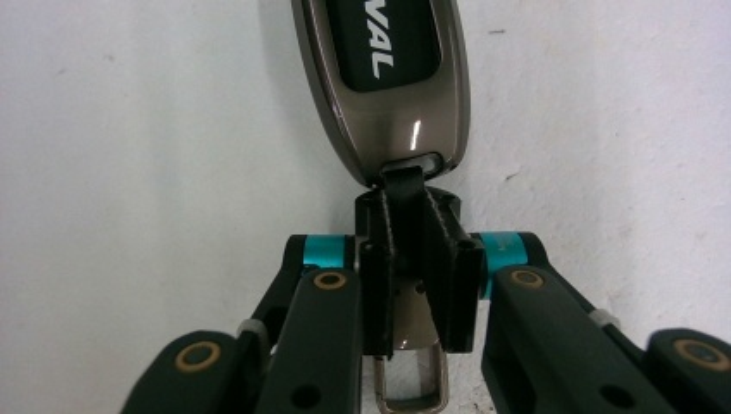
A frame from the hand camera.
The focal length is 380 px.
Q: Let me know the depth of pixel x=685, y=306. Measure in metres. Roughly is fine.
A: 0.11 m.
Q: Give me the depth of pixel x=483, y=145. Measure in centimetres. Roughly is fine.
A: 11 cm.
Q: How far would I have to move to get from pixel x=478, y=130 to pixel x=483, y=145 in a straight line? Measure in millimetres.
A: 5 mm.
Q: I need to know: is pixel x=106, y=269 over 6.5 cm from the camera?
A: Yep.
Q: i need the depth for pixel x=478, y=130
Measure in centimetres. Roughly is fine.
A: 11 cm.
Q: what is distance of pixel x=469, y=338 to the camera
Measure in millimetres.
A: 74 mm.
